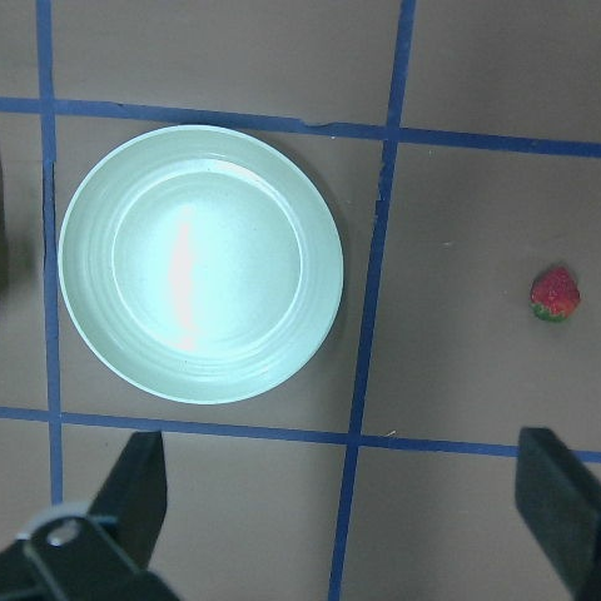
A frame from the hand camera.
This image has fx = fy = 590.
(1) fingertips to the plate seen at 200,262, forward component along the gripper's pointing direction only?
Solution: 269 millimeters.
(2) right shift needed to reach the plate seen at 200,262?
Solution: No
